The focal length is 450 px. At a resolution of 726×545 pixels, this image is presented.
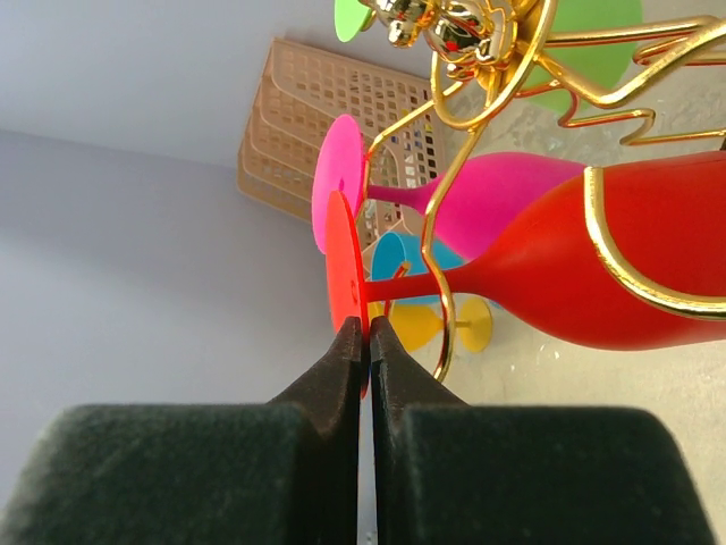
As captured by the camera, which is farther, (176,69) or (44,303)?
(44,303)

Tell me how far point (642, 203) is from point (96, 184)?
3.042 ft

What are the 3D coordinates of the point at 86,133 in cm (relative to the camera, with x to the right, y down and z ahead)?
(-52.5, -26.8, 81.3)

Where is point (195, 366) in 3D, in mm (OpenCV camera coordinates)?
(-320, 160, 811)

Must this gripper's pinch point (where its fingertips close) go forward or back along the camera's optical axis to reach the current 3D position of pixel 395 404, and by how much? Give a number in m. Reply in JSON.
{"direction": "back", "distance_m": 0.073}

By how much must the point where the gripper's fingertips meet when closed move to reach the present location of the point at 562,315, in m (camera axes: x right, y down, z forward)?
(0.071, -0.003, 0.011)

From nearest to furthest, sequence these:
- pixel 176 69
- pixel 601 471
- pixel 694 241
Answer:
pixel 601 471 < pixel 694 241 < pixel 176 69

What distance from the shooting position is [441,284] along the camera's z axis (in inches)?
6.11

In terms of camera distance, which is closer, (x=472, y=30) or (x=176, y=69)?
(x=472, y=30)

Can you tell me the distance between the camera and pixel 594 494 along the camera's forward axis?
30mm

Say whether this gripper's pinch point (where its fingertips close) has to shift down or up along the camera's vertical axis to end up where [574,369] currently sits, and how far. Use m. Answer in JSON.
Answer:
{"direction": "down", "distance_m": 0.078}

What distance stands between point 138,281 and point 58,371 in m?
0.194

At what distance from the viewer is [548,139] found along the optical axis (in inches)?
20.05

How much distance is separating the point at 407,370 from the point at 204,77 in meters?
0.750

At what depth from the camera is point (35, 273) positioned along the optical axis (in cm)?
74.6

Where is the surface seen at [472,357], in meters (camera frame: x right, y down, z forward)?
(0.140, 0.108, 0.614)

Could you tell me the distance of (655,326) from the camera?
151mm

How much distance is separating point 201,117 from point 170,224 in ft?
0.701

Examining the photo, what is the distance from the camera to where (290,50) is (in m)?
0.640

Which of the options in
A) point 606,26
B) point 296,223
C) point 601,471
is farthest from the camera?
point 296,223

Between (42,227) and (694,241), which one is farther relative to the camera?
(42,227)

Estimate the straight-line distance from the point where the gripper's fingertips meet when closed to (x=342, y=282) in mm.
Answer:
24

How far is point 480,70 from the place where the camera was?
0.522 feet

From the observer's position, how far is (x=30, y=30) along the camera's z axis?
23.71 inches

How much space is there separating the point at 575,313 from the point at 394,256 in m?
0.377

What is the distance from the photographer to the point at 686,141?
36.6 centimetres

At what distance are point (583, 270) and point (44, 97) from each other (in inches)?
34.68
